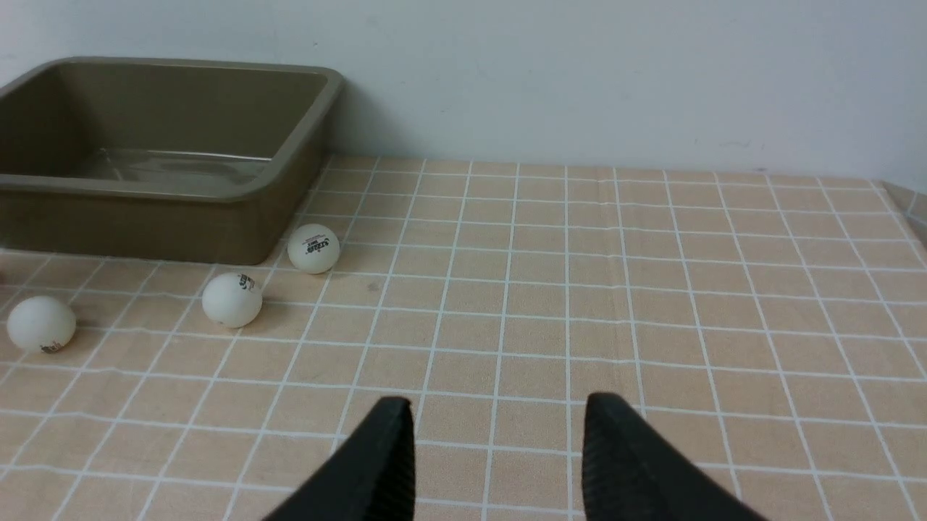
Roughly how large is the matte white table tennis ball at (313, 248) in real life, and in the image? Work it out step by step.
Physical size: about 4.0 cm
Edge pixels: (288, 240), (337, 256)
Size in the image = sqrt((337 - 288)^2 + (256 - 240)^2) = 52 px
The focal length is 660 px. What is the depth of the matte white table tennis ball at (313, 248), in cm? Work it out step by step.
Depth = focal length * physical size / size in the image = 660 * 4.0 / 52 = 50.8 cm
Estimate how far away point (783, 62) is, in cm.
57.5
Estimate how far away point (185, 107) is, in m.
0.65
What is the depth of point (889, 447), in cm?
40.1
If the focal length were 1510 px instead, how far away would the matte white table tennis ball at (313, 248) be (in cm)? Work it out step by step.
Depth = focal length * physical size / size in the image = 1510 * 4.0 / 52 = 116.2 cm
